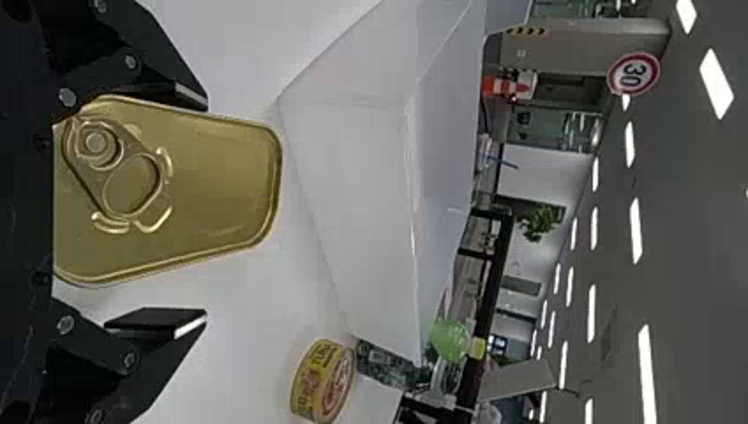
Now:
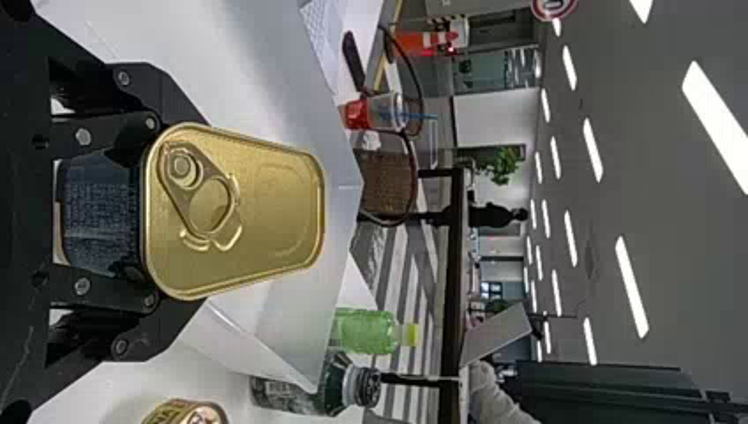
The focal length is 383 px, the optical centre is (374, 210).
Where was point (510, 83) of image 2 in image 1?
[563, 145]
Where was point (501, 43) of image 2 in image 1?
[564, 104]
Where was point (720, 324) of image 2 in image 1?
out of view
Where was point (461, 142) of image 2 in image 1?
[500, 189]
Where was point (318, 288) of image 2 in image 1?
[425, 287]
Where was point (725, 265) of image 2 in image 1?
out of view
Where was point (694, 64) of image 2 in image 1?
out of view
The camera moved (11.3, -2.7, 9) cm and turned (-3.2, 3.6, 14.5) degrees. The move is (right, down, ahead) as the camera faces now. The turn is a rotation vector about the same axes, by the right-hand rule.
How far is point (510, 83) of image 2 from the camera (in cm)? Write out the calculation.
Same point in image 1: (563, 145)
Lens distortion: small
With the camera's turn undone = (563, 145) rotated by (3.2, -3.6, -14.5) degrees = (512, 83)
Disparity in x = 512 - 510 = 2 px, too small to triangulate
Estimated depth ≈ 724.4 cm
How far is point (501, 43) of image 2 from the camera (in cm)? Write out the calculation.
Same point in image 1: (564, 104)
Lens distortion: small
With the camera's turn undone = (564, 104) rotated by (3.2, -3.6, -14.5) degrees = (504, 43)
Disparity in x = 504 - 501 = 3 px, too small to triangulate
Estimated depth ≈ 705.6 cm
